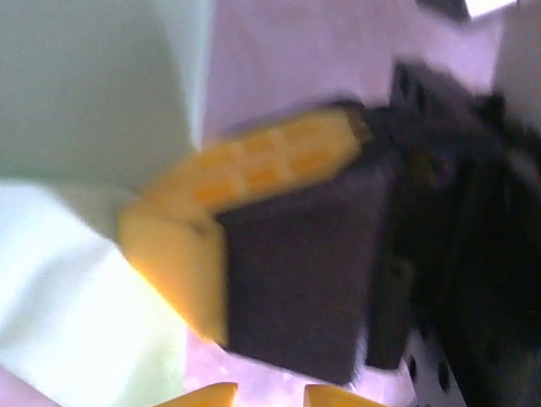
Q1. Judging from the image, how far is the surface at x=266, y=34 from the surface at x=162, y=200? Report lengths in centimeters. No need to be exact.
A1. Close to 7 cm.

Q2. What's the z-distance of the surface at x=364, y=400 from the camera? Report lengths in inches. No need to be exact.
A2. The depth is 3 in.

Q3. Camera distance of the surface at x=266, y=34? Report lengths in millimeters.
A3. It's roughly 161 mm from the lens.

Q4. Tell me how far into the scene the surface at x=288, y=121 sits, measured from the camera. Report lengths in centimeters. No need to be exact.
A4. It's about 13 cm away.

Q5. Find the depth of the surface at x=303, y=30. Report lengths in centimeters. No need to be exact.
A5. Approximately 18 cm.

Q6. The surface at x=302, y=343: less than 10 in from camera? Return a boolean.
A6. true

